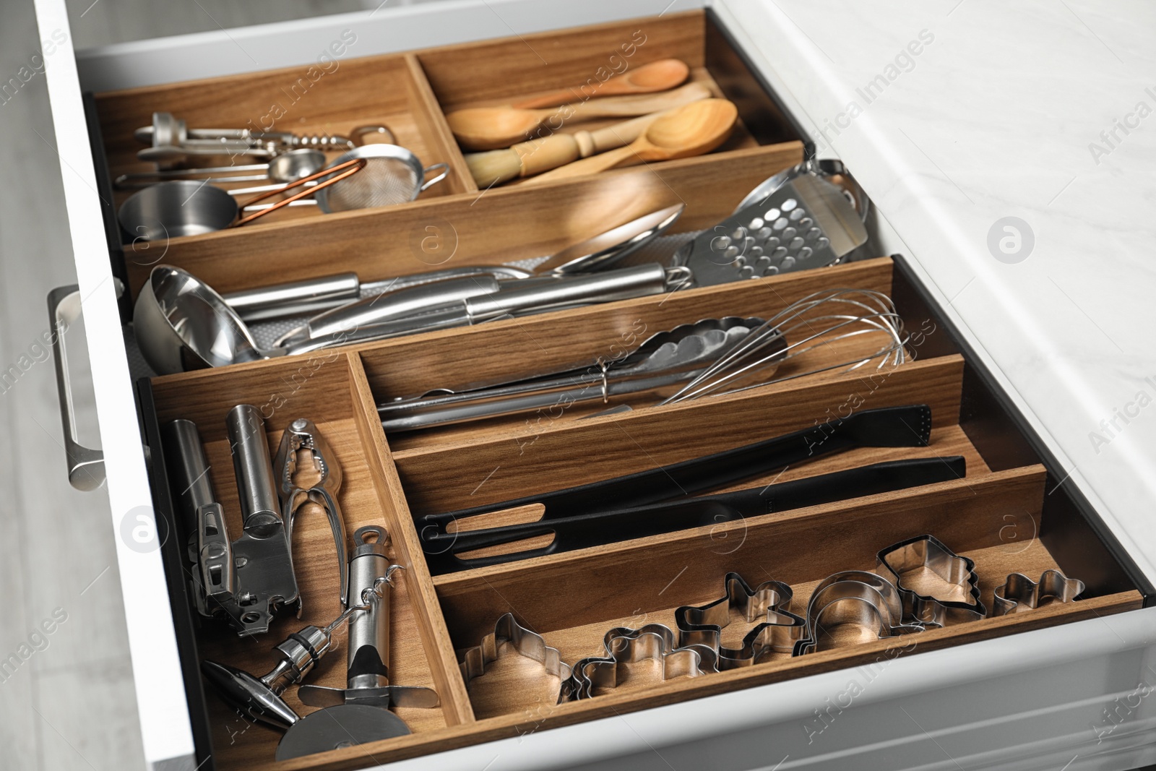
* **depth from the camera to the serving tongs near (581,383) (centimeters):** 90.6
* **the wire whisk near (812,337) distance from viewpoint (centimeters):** 93.8
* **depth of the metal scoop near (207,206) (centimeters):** 104.1
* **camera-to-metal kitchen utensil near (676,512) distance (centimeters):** 82.2
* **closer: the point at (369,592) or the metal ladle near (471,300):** point at (369,592)
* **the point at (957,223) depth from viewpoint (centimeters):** 80.8
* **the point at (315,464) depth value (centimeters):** 88.2
